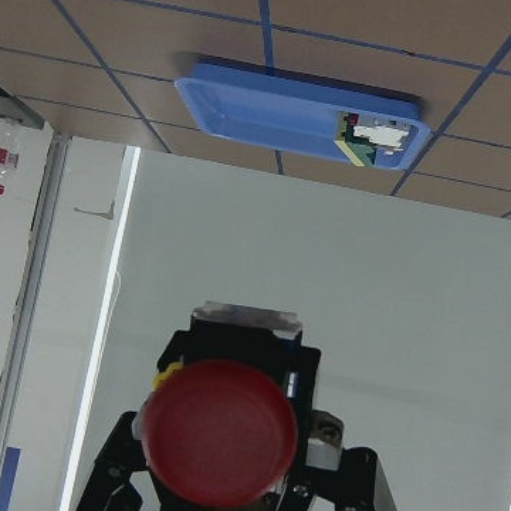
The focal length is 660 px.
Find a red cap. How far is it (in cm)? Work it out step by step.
Location: (219, 423)
Edge pixels: (166, 486), (272, 380)
Apparent span = √((272 − 166)² + (486 − 380)²) = 150 px
Physical span ≈ 3.7 cm
Depth = focal length × physical span / apparent span = 660 × 3.7 / 150 = 16.3 cm
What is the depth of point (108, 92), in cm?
105.6
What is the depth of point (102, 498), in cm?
25.4
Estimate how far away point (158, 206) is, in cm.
255.6
